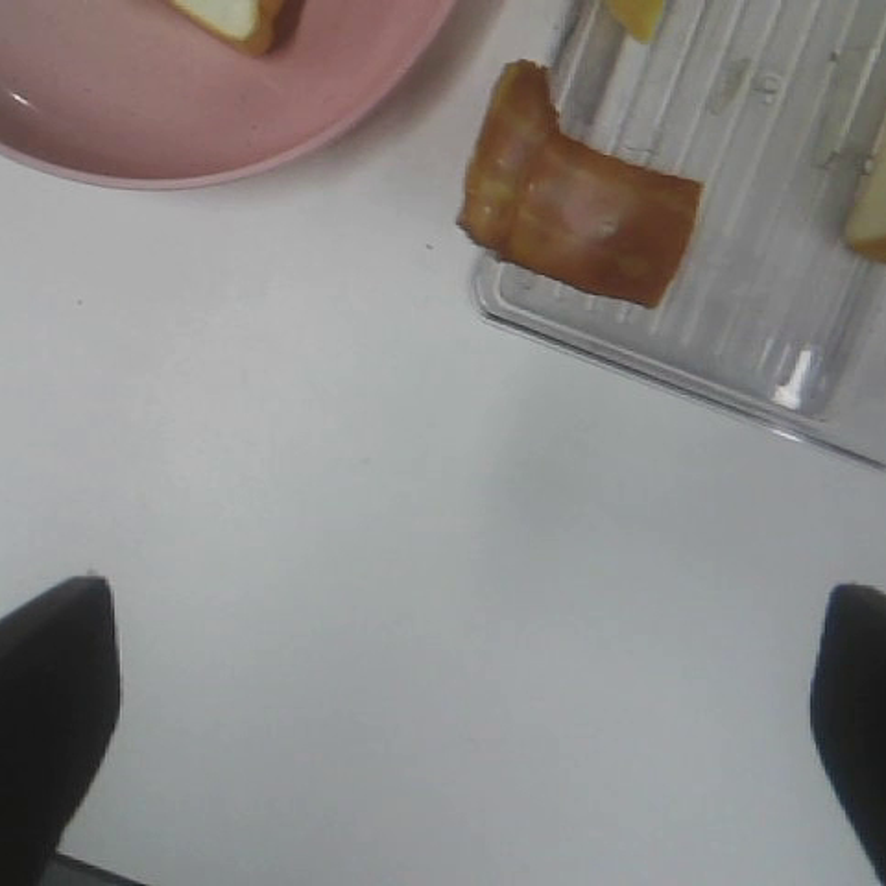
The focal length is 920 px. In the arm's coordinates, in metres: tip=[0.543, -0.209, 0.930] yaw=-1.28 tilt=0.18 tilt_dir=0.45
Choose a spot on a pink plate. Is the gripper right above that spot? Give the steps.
Pink plate: pixel (91, 91)
Spot straight below the gripper: (475, 400)
Error right in the image ~ -0.121 m
Error up in the image ~ 0.097 m
Image right, in the arm's axes = (cos(yaw), sin(yaw)) = (cos(-1.28), sin(-1.28)) = (0.287, -0.958)
Image up, in the arm's axes = (-sin(yaw), cos(yaw)) = (0.958, 0.287)
Move = error right * image right + error up * image up = -0.121 * (0.287, -0.958) + 0.097 * (0.958, 0.287) = (0.058, 0.144) m
Target = tip + move = (0.543, -0.209) + (0.058, 0.144) = (0.601, -0.065) m
Length of the move = sqrt(0.058**2 + 0.144**2) = 0.155 m
Lined up (within 0.02 m)? 0.155 >= 0.02, so no
